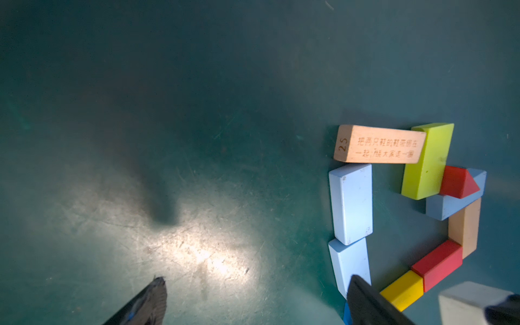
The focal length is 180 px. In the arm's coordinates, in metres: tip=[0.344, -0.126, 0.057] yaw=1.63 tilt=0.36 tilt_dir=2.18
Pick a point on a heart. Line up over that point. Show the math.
Heart: at (464, 225)
Going straight down, the gripper lands at: (240, 224)
Offset right in the image ~ 0.239 m
Offset up in the image ~ -0.037 m
Image right, in the arm's axes = (cos(yaw), sin(yaw)) = (cos(1.63), sin(1.63)) = (-0.059, 0.998)
Image up, in the arm's axes = (-sin(yaw), cos(yaw)) = (-0.998, -0.059)
Move = offset right * image right + offset up * image up = 0.239 * (-0.059, 0.998) + (-0.037) * (-0.998, -0.059) = (0.023, 0.241) m
Target = tip + move = (0.344, -0.126) + (0.023, 0.241) = (0.367, 0.115) m
Length of the move = sqrt(0.023**2 + 0.241**2) = 0.242 m
Lined up to begin with (within 0.02 m)? 0.242 >= 0.02, so no
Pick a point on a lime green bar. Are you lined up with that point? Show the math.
Lime green bar: at (427, 160)
Going straight down, the gripper lands at: (240, 224)
Offset right in the image ~ 0.156 m
Offset up in the image ~ 0.036 m
Image right, in the arm's axes = (cos(yaw), sin(yaw)) = (cos(1.63), sin(1.63)) = (-0.059, 0.998)
Image up, in the arm's axes = (-sin(yaw), cos(yaw)) = (-0.998, -0.059)
Move = offset right * image right + offset up * image up = 0.156 * (-0.059, 0.998) + 0.036 * (-0.998, -0.059) = (-0.045, 0.154) m
Target = tip + move = (0.344, -0.126) + (-0.045, 0.154) = (0.299, 0.028) m
Length of the move = sqrt((-0.045)**2 + 0.154**2) = 0.160 m
Lined up (within 0.02 m)? 0.160 >= 0.02, so no
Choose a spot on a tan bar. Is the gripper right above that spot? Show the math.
Tan bar: at (380, 145)
Going straight down, the gripper lands at: (240, 224)
Offset right in the image ~ 0.102 m
Offset up in the image ~ 0.051 m
Image right, in the arm's axes = (cos(yaw), sin(yaw)) = (cos(1.63), sin(1.63)) = (-0.059, 0.998)
Image up, in the arm's axes = (-sin(yaw), cos(yaw)) = (-0.998, -0.059)
Move = offset right * image right + offset up * image up = 0.102 * (-0.059, 0.998) + 0.051 * (-0.998, -0.059) = (-0.057, 0.099) m
Target = tip + move = (0.344, -0.126) + (-0.057, 0.099) = (0.287, -0.027) m
Length of the move = sqrt((-0.057)**2 + 0.099**2) = 0.114 m
Lined up (within 0.02 m)? 0.114 >= 0.02, so no
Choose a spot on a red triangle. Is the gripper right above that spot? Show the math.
Red triangle: at (456, 182)
Going straight down, the gripper lands at: (240, 224)
Offset right in the image ~ 0.182 m
Offset up in the image ~ 0.018 m
Image right, in the arm's axes = (cos(yaw), sin(yaw)) = (cos(1.63), sin(1.63)) = (-0.059, 0.998)
Image up, in the arm's axes = (-sin(yaw), cos(yaw)) = (-0.998, -0.059)
Move = offset right * image right + offset up * image up = 0.182 * (-0.059, 0.998) + 0.018 * (-0.998, -0.059) = (-0.029, 0.181) m
Target = tip + move = (0.344, -0.126) + (-0.029, 0.181) = (0.315, 0.055) m
Length of the move = sqrt((-0.029)**2 + 0.181**2) = 0.183 m
Lined up (within 0.02 m)? 0.183 >= 0.02, so no
